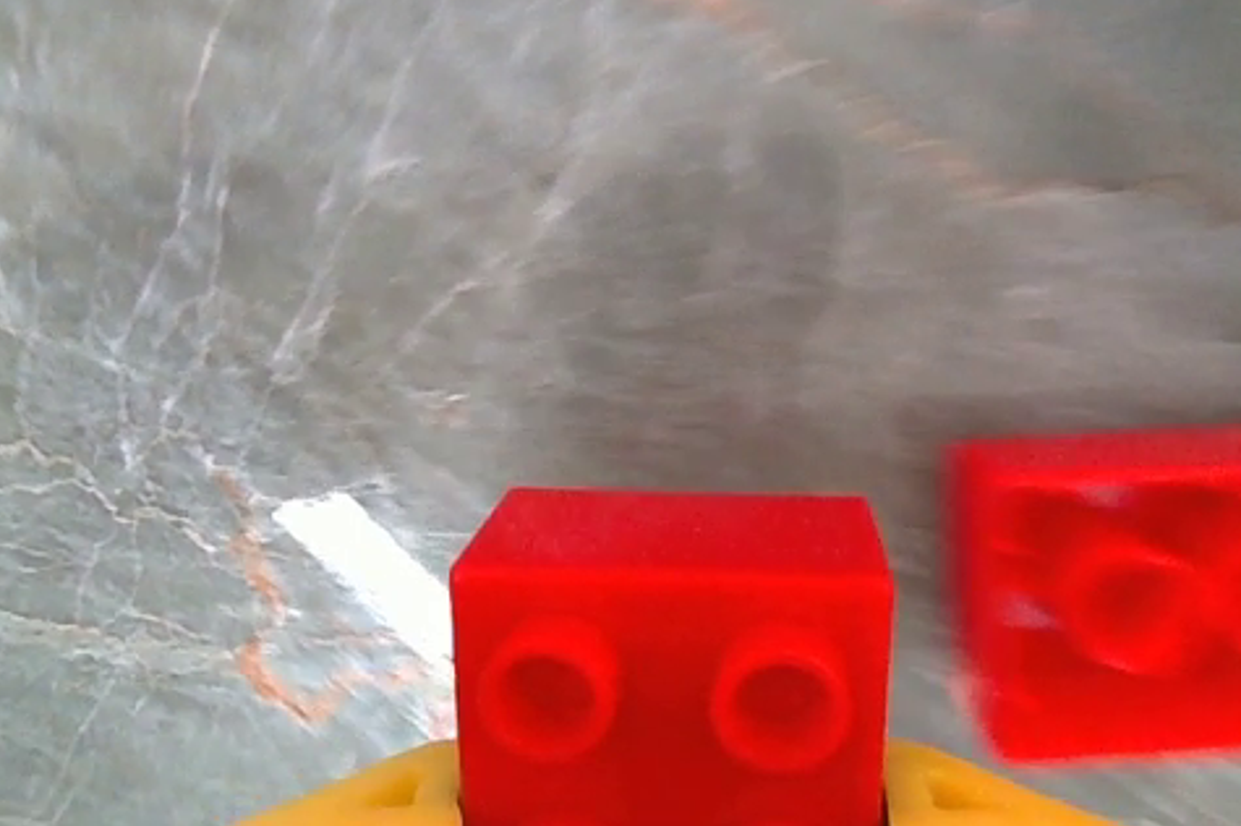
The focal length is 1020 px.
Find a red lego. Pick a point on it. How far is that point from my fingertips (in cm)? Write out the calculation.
Where the fingertips would meet: pixel (694, 799), depth ≈ 9.3 cm
Red lego: pixel (670, 652), depth ≈ 7.2 cm
Ahead = object depth - fingertip depth = 7.2 - 9.3 = -2.1 cm
Right of the fingertips ≈ -0.2 cm
Down from the fingertips ≈ -1.8 cm
Straight-line distance = √(ahead² + right² + down²) = √((-2.1)² + (-0.2)² + (-1.8)²) = 2.8 cm
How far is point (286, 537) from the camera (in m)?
0.13
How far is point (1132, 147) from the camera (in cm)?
11.8
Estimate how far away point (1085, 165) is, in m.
0.12
